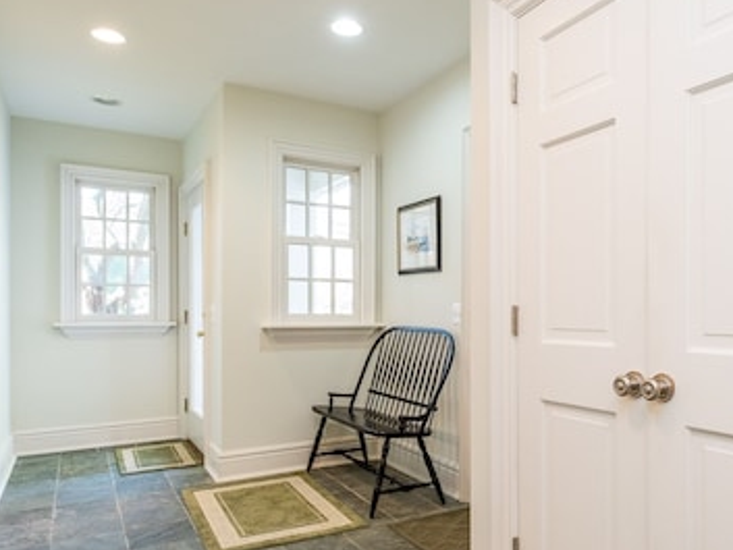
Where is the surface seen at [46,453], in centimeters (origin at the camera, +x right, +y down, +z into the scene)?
(-229, 132, 464)

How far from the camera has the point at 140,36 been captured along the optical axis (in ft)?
10.9

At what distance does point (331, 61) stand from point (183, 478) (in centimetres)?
271

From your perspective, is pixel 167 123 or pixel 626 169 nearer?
pixel 626 169

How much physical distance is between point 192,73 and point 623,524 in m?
3.41

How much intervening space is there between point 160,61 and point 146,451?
275 centimetres

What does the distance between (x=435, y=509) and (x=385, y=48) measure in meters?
2.49

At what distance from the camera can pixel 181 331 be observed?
5153mm

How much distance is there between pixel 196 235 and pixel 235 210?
115 centimetres

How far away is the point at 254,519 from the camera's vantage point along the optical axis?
3.06 meters

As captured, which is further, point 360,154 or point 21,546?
point 360,154

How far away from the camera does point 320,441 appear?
410cm

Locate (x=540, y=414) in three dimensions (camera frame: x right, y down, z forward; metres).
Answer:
(0.52, 0.42, 1.71)

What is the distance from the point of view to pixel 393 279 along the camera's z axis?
418 cm

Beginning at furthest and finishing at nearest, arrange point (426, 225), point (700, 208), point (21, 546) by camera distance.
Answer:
point (426, 225), point (21, 546), point (700, 208)

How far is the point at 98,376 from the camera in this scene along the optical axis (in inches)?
192

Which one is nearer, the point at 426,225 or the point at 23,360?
the point at 426,225

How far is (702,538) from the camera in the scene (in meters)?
1.21

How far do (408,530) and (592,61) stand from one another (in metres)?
2.24

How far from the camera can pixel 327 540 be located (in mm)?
2758

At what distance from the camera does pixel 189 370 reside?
5057mm

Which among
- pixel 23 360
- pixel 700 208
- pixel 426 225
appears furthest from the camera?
pixel 23 360

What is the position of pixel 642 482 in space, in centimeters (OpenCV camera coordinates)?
(67, 51, 136)
